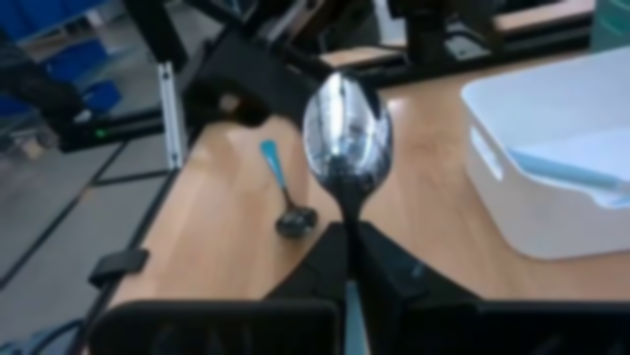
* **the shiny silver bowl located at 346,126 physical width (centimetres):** 2.8
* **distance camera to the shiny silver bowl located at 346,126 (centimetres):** 10.0
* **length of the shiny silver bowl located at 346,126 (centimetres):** 4.8
